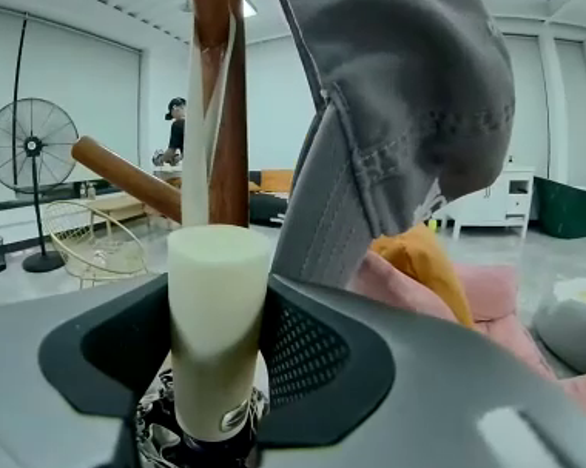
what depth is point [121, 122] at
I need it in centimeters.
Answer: About 231.2 cm
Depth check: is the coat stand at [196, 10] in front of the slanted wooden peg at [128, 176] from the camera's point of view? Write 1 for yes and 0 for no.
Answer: 1
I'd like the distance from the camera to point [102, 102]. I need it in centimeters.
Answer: About 194.7 cm
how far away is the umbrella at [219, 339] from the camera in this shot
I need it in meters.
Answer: About 0.089 m
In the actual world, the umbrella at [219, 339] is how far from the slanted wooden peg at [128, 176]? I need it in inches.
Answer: About 4.1 in
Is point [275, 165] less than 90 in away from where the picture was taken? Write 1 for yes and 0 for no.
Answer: 0
